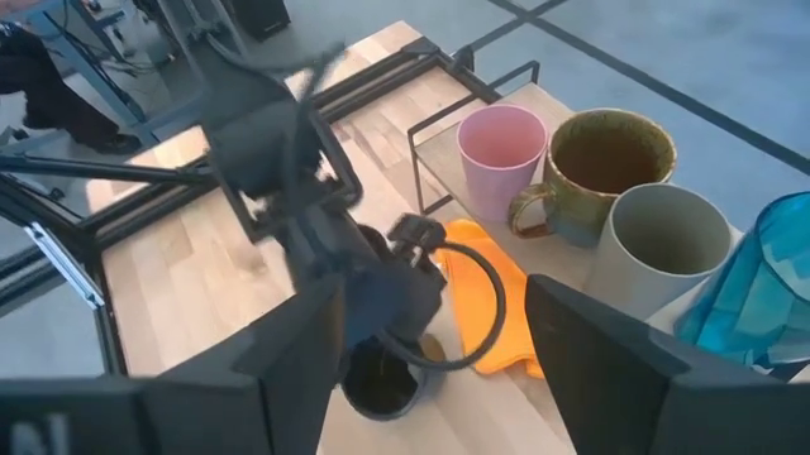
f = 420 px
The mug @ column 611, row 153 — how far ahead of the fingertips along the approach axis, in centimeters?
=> 30.0 centimeters.
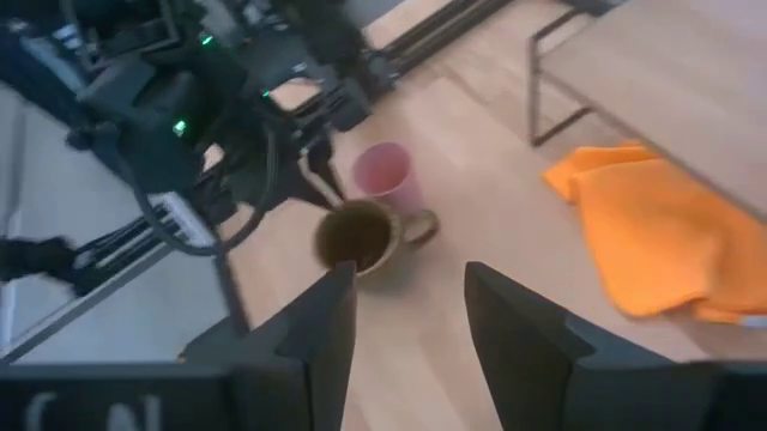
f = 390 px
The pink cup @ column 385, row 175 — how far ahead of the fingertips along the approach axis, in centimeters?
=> 41.1 centimeters.
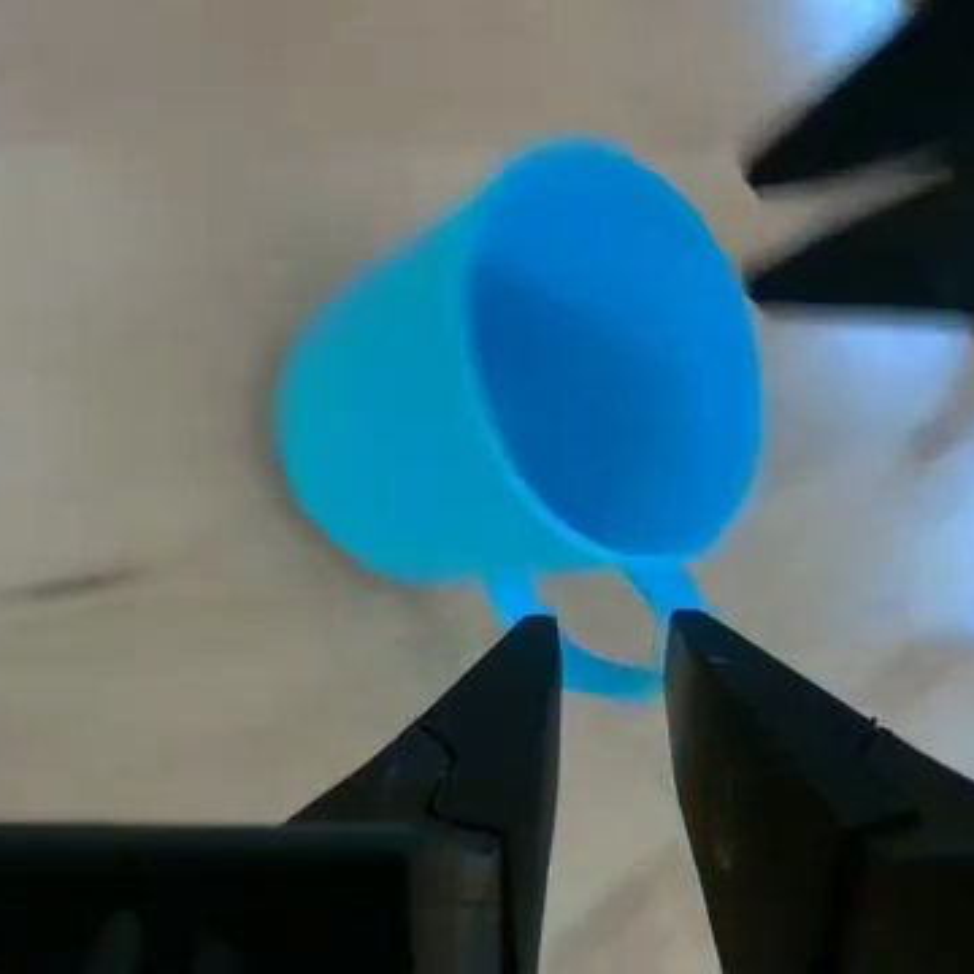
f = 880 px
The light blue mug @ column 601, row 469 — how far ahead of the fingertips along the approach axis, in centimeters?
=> 10.9 centimeters.
